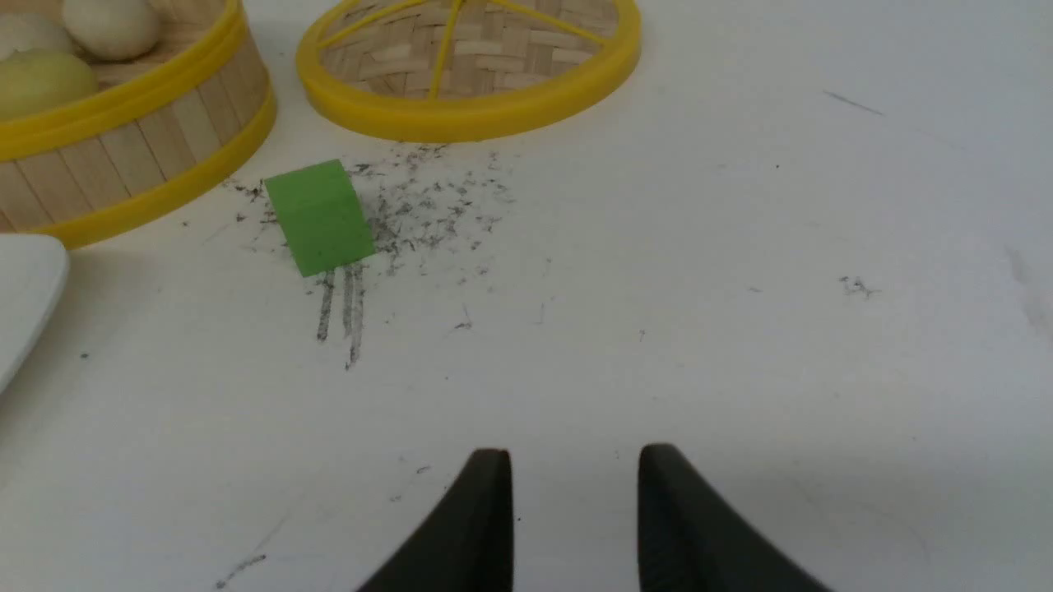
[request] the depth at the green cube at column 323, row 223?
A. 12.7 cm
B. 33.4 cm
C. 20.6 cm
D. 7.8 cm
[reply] B.
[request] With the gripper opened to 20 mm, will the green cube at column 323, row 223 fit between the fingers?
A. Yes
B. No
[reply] B.
